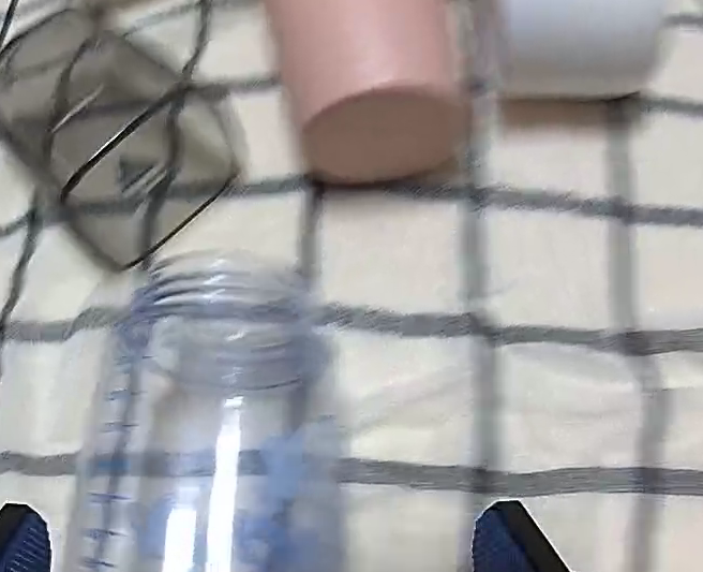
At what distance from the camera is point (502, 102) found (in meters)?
0.247

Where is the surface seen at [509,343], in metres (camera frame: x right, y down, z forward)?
(0.051, 0.018, 0.206)

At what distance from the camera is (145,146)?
25.5 centimetres

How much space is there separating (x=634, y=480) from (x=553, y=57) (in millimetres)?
137

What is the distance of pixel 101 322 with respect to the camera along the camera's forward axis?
224 mm

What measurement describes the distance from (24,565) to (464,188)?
18.9cm

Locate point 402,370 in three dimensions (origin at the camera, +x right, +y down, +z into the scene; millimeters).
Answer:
(16, 26, 207)

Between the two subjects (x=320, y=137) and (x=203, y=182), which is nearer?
(x=320, y=137)

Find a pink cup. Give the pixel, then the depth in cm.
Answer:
[356,19], 19.5 cm

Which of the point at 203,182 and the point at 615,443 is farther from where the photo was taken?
the point at 203,182

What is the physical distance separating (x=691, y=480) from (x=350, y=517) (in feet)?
0.356

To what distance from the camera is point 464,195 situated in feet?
0.763

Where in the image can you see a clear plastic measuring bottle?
(208, 514)

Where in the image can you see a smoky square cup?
(110, 146)

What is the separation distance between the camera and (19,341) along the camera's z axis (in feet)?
0.736

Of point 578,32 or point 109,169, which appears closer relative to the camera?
point 578,32

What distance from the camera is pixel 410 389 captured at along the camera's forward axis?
0.204m

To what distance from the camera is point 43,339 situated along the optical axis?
224mm

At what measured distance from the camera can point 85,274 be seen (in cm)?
23.3

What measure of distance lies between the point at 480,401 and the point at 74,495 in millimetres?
136

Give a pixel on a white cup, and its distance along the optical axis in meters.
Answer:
(571, 11), 0.196 meters
